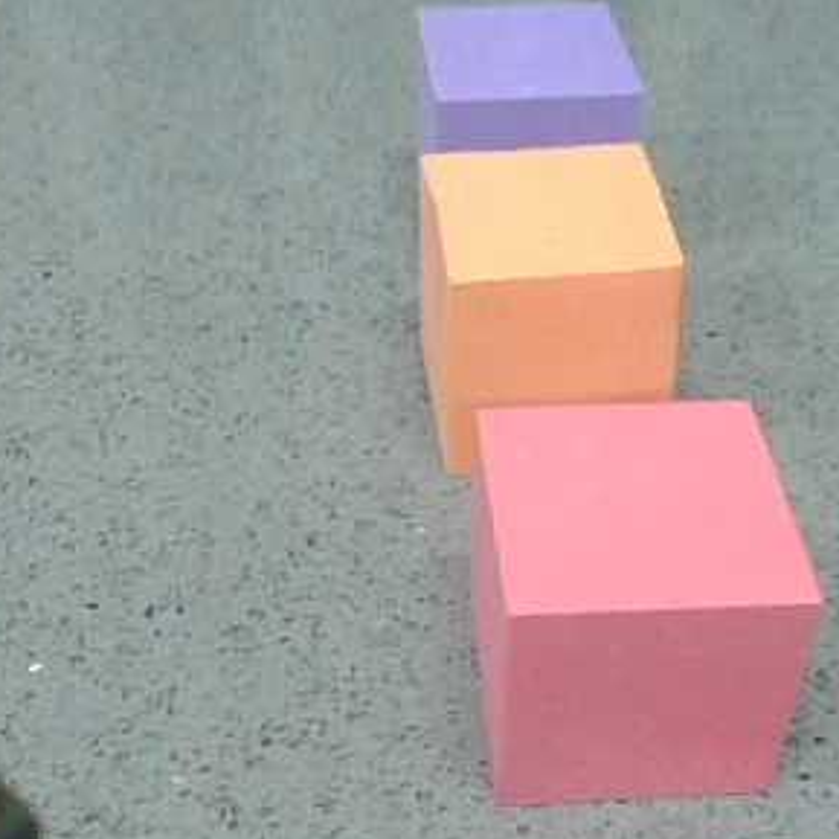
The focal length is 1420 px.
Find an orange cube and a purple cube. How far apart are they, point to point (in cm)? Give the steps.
Orange cube: pixel (550, 306), depth ≈ 34.2 cm
Purple cube: pixel (512, 74), depth ≈ 41.4 cm
Difference in the image plane ≈ 7.9 cm
Depth difference = 41.4 - 34.2 = 7.2 cm
Total distance = √(difference in the image plane² + depth difference²) = √(7.9² + 7.2²) = 10.7 cm
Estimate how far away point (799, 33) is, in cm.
57.1
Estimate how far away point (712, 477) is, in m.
0.286
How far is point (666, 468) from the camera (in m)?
0.288
